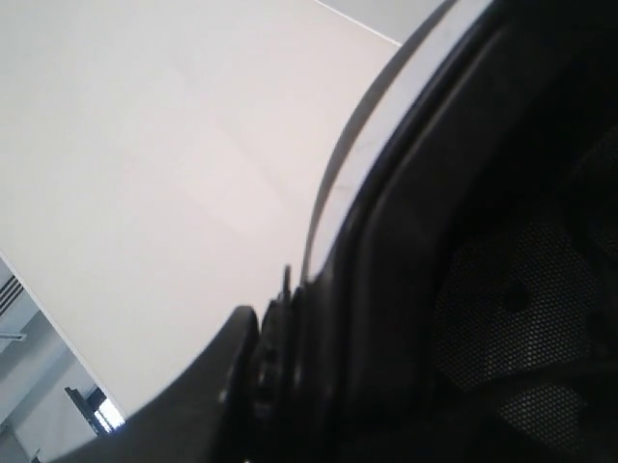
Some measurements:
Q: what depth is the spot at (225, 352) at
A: 9.1 cm
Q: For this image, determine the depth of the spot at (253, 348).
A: 9.9 cm
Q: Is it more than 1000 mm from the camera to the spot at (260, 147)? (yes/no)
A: no
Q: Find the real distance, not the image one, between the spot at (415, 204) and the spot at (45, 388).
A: 298.9 cm
